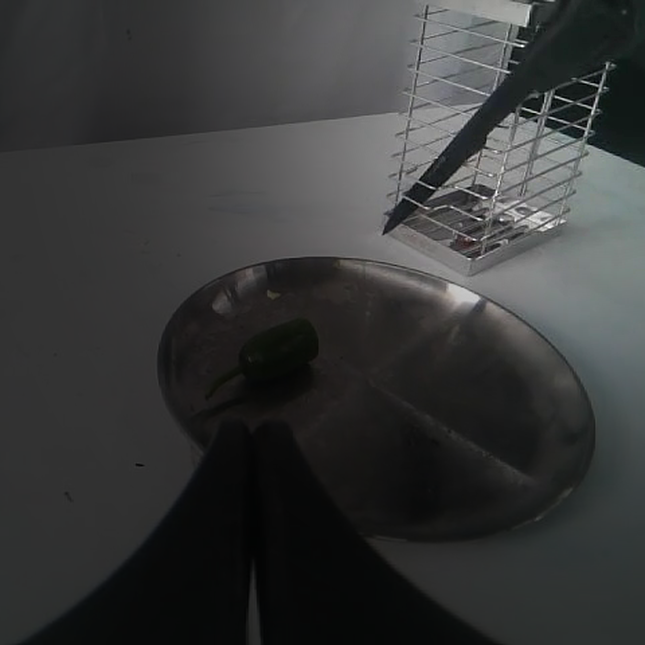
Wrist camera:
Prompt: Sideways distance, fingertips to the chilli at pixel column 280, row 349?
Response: Around 0.8 in right.

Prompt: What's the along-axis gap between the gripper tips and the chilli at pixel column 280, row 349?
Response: 10.0 in ahead.

